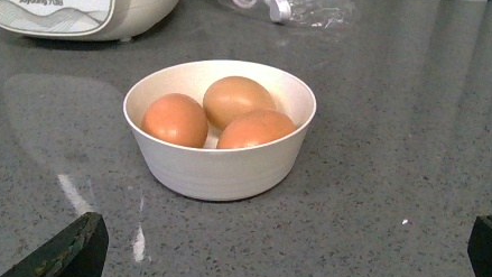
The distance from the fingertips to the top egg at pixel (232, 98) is 7.8 inches.
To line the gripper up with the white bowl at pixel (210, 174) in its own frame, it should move 1.0 inches left and 2.9 inches down.
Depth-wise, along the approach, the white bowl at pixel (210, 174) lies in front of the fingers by 4.7 inches.
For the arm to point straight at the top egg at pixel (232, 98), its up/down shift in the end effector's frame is 2.4 inches down.
